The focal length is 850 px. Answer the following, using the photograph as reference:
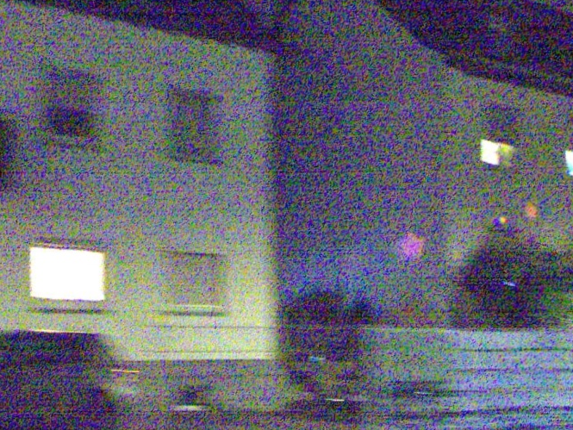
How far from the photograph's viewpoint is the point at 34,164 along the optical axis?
14.5 m

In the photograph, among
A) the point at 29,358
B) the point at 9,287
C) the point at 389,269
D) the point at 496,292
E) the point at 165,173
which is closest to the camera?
the point at 29,358

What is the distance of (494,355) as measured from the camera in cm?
933

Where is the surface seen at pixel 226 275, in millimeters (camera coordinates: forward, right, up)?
(16758, -1195, -1128)

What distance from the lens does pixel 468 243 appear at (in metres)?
21.2

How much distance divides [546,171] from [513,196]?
1417mm

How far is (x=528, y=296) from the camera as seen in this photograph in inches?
768

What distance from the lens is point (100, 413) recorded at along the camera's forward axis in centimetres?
1141

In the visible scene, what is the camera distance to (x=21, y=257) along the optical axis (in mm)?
14158

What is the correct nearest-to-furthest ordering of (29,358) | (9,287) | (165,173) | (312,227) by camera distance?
(29,358), (9,287), (165,173), (312,227)

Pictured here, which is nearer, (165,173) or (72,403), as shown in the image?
(72,403)

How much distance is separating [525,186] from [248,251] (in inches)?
343

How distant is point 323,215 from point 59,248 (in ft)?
34.9

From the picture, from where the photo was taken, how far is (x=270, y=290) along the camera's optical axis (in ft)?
57.2

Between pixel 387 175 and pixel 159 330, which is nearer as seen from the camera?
pixel 159 330

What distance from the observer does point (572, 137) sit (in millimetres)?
24334

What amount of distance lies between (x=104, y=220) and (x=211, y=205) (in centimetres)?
240

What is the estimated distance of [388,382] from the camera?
8.37m

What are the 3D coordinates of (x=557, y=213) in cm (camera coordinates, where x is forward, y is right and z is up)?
(2348, 675, -6)

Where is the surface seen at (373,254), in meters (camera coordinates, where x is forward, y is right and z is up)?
(22.44, 2.13, -1.01)

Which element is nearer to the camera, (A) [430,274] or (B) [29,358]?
(B) [29,358]

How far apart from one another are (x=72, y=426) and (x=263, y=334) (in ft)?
20.4

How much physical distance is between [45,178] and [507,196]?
40.1 feet
